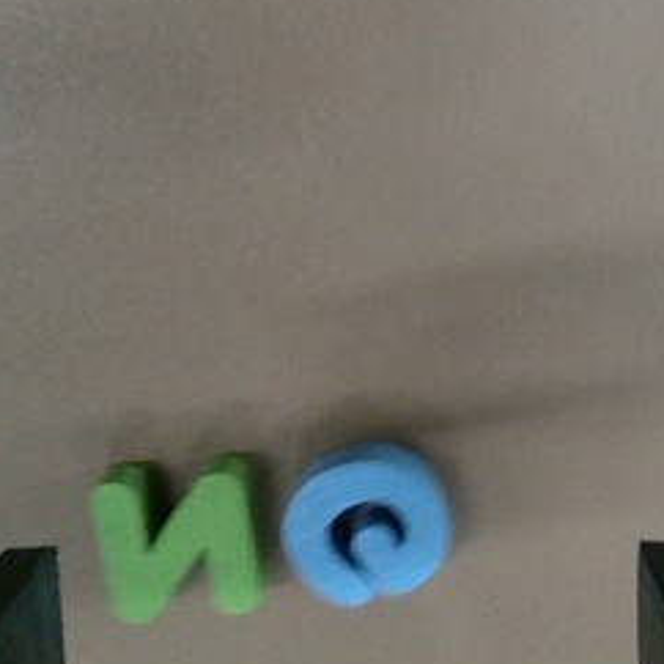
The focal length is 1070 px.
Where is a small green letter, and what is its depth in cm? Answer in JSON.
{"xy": [152, 555], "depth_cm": 20.6}
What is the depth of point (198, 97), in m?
0.190
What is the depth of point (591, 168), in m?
0.193
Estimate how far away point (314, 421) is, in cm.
20.7
